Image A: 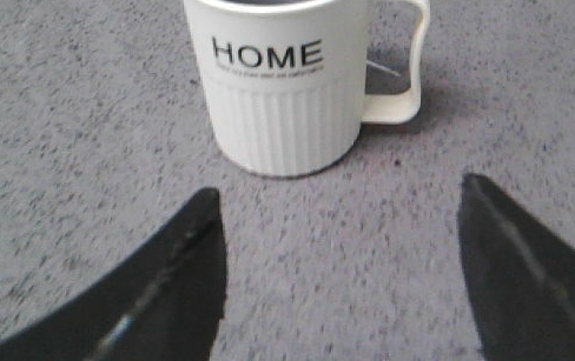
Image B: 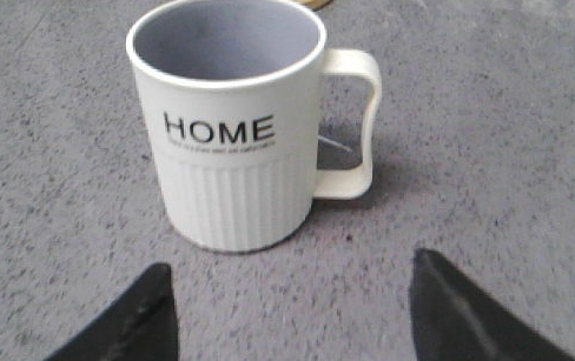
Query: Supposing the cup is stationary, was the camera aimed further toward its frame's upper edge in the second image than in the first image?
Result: Yes.
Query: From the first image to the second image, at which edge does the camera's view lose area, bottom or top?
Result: Bottom.
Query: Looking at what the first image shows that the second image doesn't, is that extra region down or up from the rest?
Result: Down.
